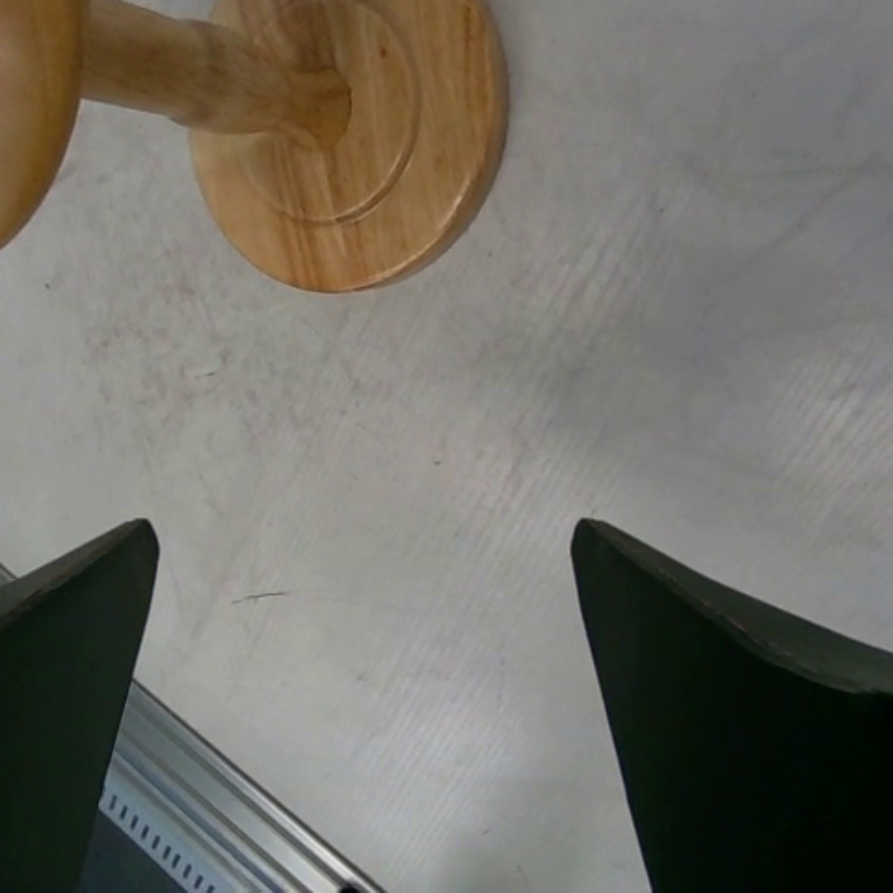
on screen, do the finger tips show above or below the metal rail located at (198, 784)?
above
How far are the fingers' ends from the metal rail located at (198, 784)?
0.419 m
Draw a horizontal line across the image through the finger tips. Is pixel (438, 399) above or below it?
above
